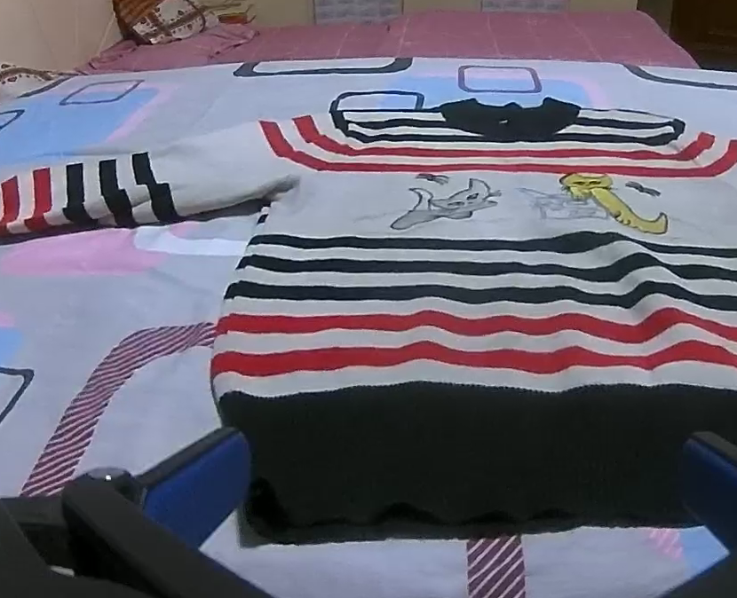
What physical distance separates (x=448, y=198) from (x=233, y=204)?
17.6 cm

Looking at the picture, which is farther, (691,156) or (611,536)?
(691,156)

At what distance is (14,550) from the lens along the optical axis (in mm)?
72

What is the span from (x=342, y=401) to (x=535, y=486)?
11.0 centimetres

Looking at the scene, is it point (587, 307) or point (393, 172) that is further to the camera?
point (393, 172)

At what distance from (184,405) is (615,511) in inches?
9.12

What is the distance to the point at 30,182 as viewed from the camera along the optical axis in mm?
579

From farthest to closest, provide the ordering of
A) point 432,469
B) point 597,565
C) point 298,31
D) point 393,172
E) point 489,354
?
point 298,31 > point 393,172 > point 489,354 > point 432,469 > point 597,565

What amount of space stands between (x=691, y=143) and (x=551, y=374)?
377 millimetres

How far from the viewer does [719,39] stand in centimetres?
288.7

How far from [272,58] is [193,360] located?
1679mm

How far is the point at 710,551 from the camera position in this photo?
0.25 metres

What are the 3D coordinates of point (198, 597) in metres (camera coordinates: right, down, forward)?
(-0.020, 0.034, 0.068)

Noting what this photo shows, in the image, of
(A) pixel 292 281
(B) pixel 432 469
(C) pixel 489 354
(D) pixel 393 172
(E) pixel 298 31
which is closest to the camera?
(B) pixel 432 469

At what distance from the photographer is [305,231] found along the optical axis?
49.3 centimetres

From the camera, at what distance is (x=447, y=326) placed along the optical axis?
0.39 meters

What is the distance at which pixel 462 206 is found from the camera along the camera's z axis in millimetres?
517

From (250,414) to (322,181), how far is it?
0.26m

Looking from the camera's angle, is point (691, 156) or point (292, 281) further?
point (691, 156)

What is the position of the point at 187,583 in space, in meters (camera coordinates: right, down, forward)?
(-0.022, 0.033, 0.071)

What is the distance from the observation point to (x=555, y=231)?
47.5 cm

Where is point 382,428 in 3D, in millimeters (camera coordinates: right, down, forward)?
(6, 65, 330)

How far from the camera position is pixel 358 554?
275 millimetres
